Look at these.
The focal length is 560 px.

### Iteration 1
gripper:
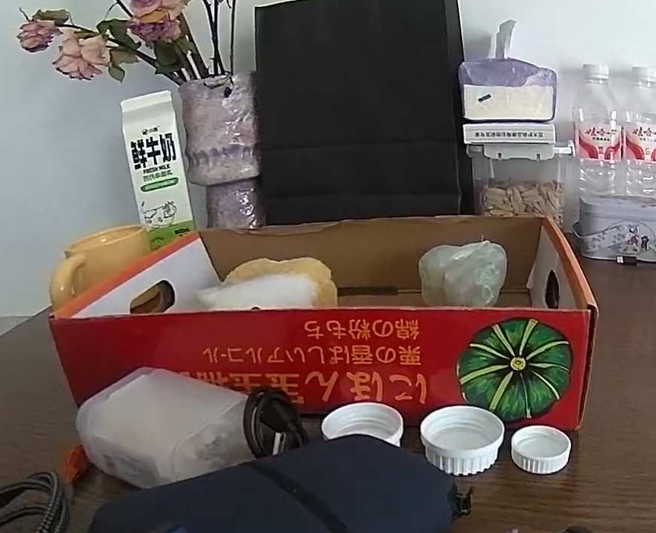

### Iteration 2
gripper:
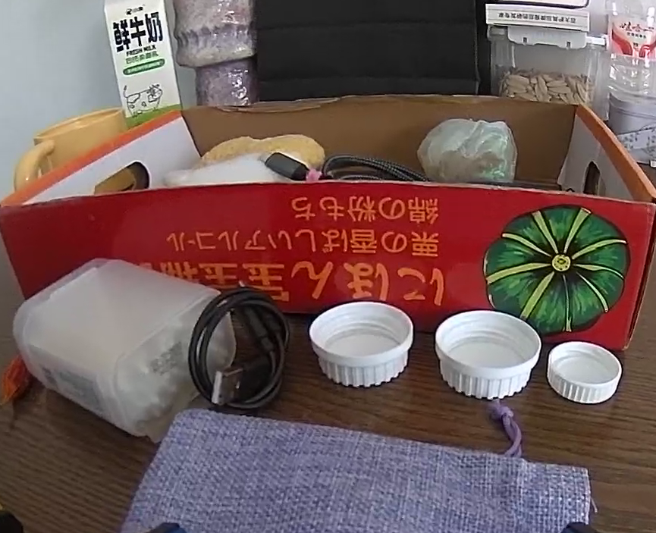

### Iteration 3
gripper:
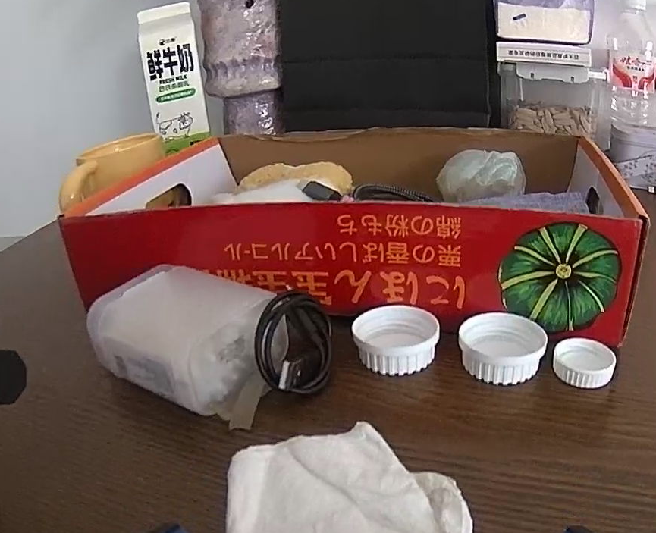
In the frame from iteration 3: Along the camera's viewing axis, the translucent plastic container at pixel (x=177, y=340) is 24 cm out.
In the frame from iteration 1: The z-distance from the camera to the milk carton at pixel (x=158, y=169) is 72 cm.
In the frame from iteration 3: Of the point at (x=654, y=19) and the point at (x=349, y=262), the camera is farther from the point at (x=654, y=19).
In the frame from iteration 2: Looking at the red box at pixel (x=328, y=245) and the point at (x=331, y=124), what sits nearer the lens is the red box at pixel (x=328, y=245).
